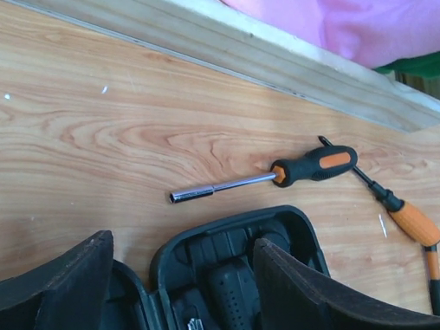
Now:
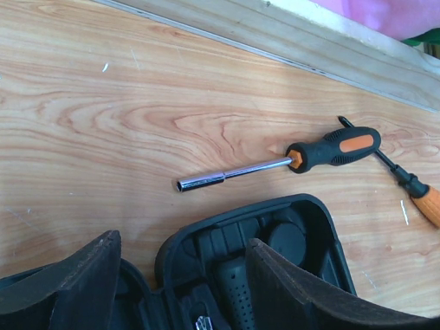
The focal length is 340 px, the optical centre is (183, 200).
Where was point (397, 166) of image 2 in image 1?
[374, 182]
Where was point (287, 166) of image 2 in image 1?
[271, 181]
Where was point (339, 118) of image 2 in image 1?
[319, 137]
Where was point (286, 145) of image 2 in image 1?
[270, 161]
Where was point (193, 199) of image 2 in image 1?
[184, 210]
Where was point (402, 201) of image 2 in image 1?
[380, 215]
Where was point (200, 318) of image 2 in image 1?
[192, 320]
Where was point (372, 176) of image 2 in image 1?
[351, 191]
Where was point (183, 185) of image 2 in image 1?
[175, 197]
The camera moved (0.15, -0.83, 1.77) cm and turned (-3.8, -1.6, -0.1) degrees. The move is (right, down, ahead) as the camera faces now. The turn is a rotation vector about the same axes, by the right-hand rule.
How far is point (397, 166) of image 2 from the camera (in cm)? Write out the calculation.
Match in image 1: (374, 182)
Lens distortion: small
With the camera's turn undone = (374, 182) rotated by (3.8, 1.6, 0.1) degrees = (388, 159)
Disparity in x = 388 - 397 = -9 px, too small to triangulate
Depth ~ 33.3 cm
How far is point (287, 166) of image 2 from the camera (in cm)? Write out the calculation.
Match in image 1: (271, 181)
Lens distortion: small
With the camera's turn undone = (271, 181) rotated by (3.8, 1.6, 0.1) degrees = (282, 158)
Disparity in y = 158 - 166 = -8 px, too small to triangulate
Depth ~ 28.0 cm
